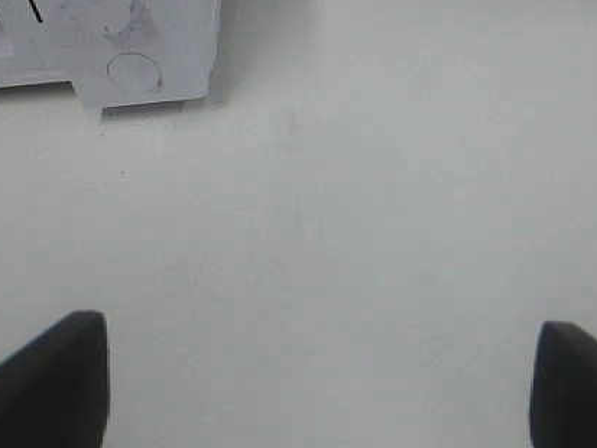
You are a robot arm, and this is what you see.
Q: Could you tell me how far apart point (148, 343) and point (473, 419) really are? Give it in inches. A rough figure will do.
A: 7
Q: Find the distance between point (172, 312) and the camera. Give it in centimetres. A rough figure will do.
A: 43
